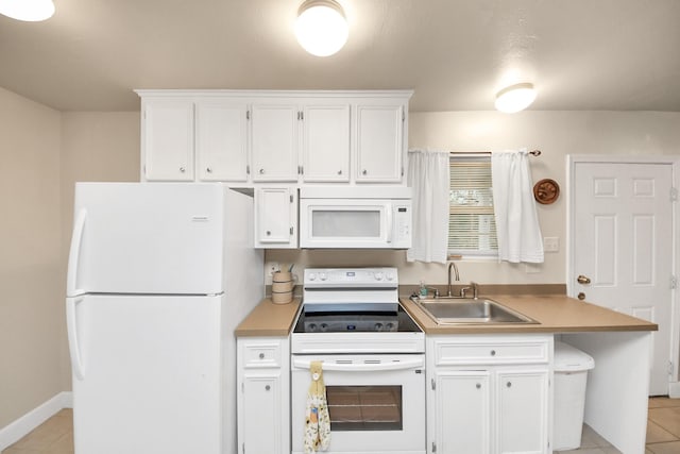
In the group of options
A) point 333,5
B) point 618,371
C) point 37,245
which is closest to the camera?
point 333,5

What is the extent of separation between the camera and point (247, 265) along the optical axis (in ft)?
6.34

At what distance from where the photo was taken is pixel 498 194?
241 cm

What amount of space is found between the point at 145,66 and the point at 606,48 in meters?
2.66

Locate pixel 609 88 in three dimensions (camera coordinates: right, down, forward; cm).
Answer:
(193, -99, 209)

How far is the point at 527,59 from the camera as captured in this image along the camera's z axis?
5.61ft

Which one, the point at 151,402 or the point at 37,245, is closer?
the point at 151,402

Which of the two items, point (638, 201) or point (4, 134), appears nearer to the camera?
point (4, 134)

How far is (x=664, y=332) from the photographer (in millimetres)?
2465

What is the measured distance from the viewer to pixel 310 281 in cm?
216

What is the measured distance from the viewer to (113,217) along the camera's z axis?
1.47m

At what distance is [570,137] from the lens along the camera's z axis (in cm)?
248

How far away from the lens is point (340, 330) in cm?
180

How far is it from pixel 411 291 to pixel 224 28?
2181 mm

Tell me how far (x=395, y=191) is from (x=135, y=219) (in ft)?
4.98

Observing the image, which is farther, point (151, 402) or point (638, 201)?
point (638, 201)

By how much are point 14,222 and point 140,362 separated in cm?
166

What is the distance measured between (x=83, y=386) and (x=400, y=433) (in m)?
1.69

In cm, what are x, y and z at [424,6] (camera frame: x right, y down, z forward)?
(38, -98, 129)

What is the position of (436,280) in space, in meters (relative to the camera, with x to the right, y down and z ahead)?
(0.81, 0.45, 2.46)

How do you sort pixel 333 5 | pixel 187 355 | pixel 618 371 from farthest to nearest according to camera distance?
1. pixel 618 371
2. pixel 187 355
3. pixel 333 5

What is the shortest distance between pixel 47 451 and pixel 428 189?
3.26 metres

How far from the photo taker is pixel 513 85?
202cm
